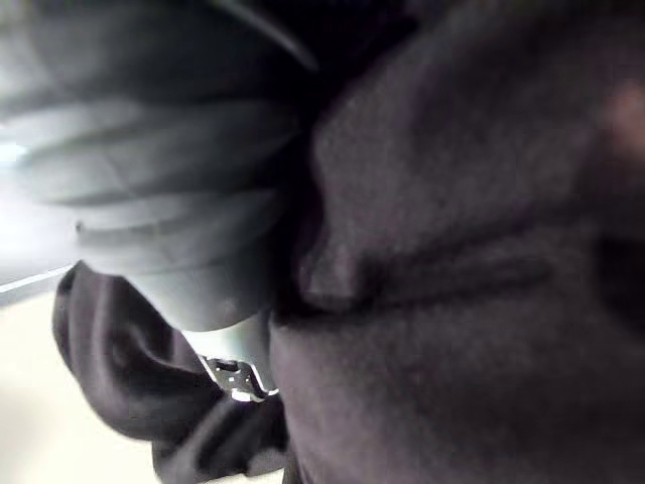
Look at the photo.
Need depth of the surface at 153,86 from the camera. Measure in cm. 8.9cm
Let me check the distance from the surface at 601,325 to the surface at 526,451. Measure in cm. 4.3cm
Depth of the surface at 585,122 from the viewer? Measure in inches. 3.2in
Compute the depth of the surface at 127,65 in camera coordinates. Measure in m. 0.083m
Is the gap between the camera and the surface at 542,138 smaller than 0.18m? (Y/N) Y
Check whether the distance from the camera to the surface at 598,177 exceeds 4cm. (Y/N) Y
